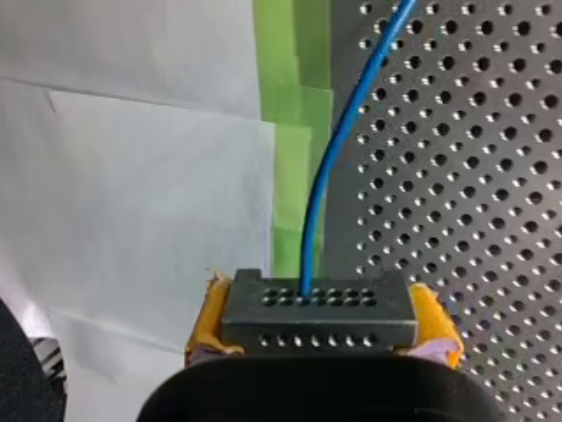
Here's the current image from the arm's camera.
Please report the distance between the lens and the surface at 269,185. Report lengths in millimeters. Around 395 mm.
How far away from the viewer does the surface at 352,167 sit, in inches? It's roughly 14.3 in from the lens.
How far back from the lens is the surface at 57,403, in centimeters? I'd say 63.1 cm.
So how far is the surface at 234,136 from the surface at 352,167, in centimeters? I get 9.0 cm.
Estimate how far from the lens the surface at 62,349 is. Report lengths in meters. 0.606 m.
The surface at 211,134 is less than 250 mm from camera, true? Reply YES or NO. NO
